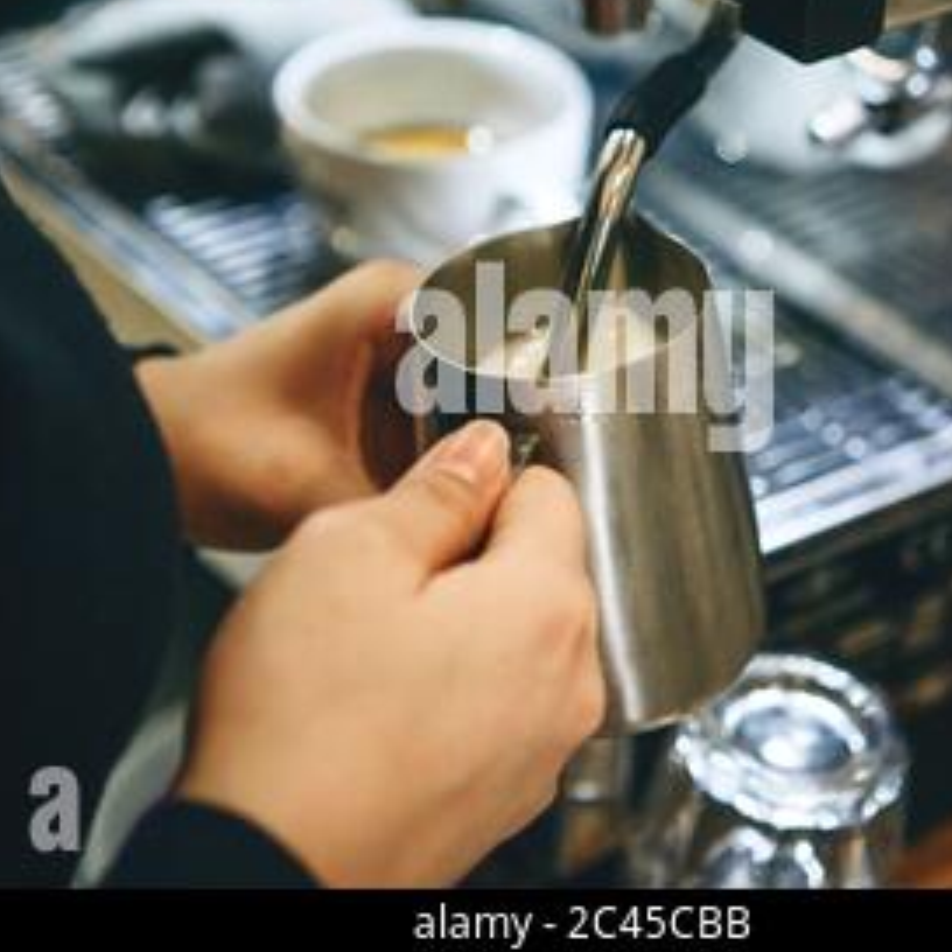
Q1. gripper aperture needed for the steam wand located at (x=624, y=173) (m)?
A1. 0.011 m

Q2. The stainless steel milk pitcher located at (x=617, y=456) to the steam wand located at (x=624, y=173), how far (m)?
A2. 0.066 m

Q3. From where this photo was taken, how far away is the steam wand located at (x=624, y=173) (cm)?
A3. 73.0 cm

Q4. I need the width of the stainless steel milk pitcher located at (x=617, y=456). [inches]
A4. 2.9 in

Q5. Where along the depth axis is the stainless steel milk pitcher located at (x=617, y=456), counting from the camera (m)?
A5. 0.722 m

